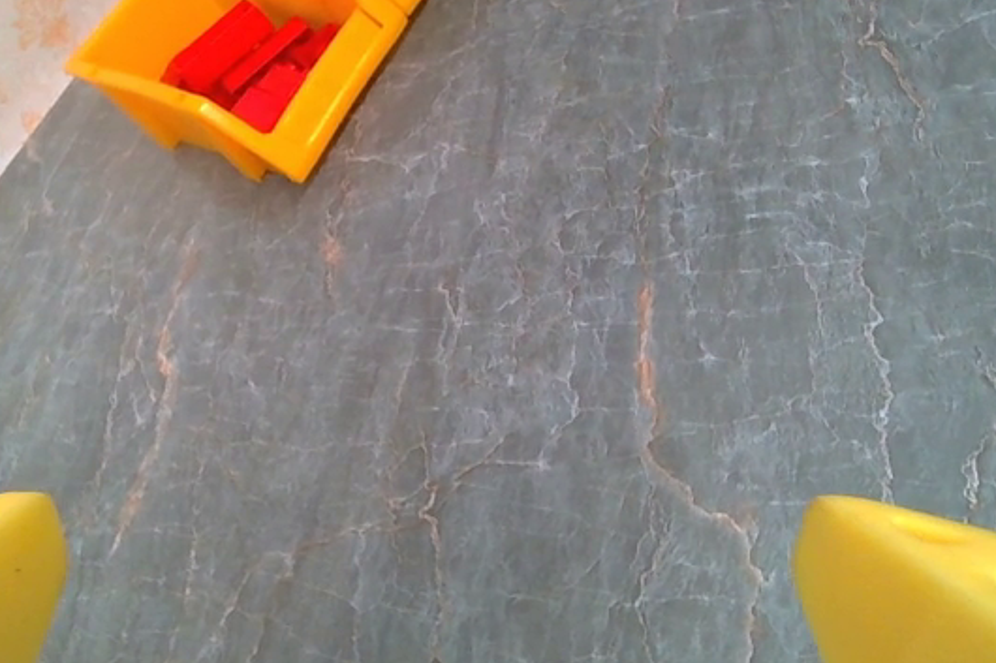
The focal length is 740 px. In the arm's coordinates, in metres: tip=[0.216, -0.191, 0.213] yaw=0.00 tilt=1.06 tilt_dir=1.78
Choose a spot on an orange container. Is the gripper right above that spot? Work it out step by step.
Orange container: pixel (230, 134)
Spot straight below the gripper: (650, 654)
Error right in the picture ~ -0.165 m
Error up in the picture ~ 0.244 m
Picture right, in the arm's axes = (cos(yaw), sin(yaw)) = (cos(0.00), sin(0.00)) = (1.000, 0.000)
Picture up, in the arm's axes = (-sin(yaw), cos(yaw)) = (0.000, 1.000)
Move = error right * picture right + error up * picture up = -0.165 * (1.000, 0.000) + 0.244 * (0.000, 1.000) = (-0.165, 0.244) m
Goal = tip + move = (0.216, -0.191) + (-0.165, 0.244) = (0.051, 0.053) m
Length of the move = sqrt((-0.165)**2 + 0.244**2) = 0.295 m
Lined up (within 0.02 m)? 0.295 >= 0.02, so no
